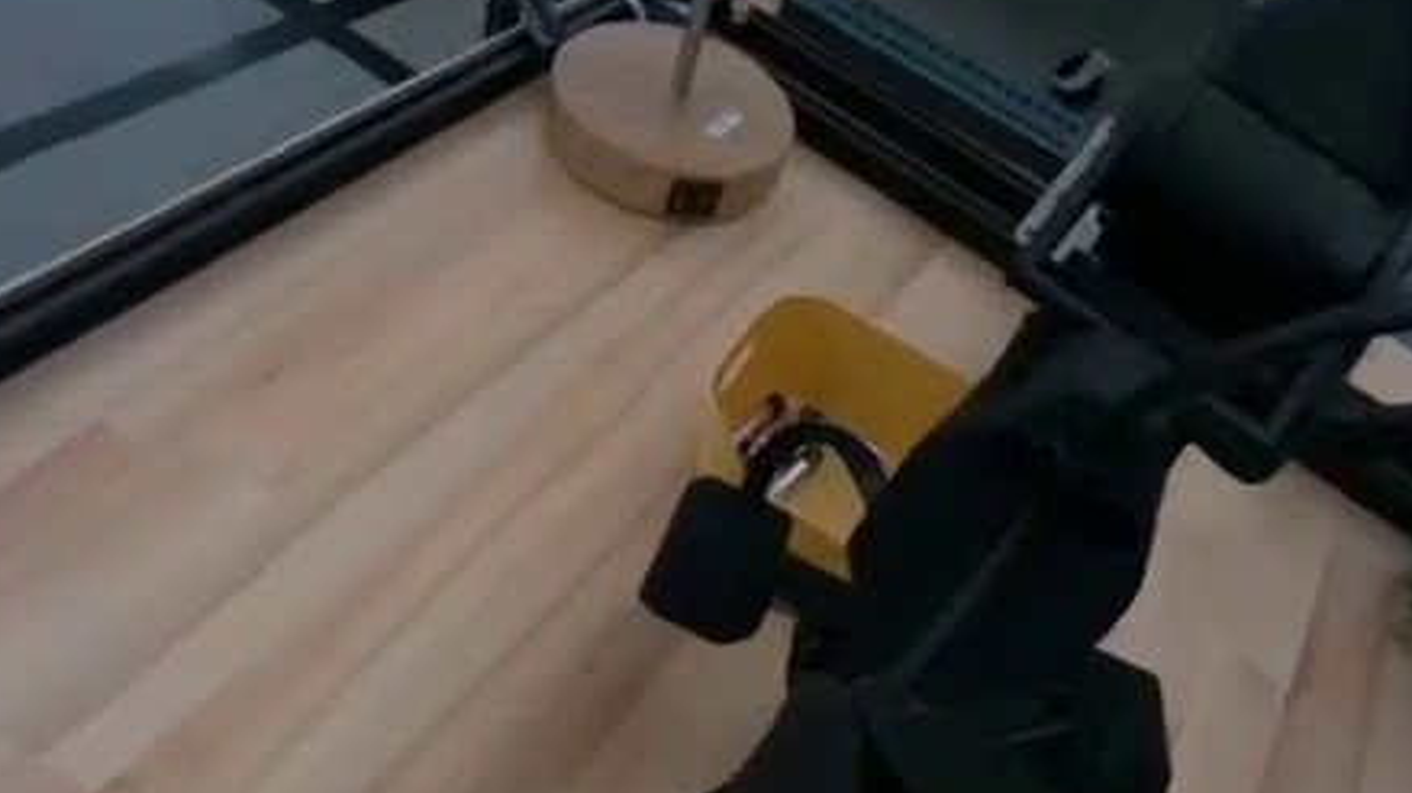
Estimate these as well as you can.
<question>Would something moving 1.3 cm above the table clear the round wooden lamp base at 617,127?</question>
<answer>no</answer>
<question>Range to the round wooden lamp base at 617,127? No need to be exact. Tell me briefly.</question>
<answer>About 55 cm from the camera.</answer>
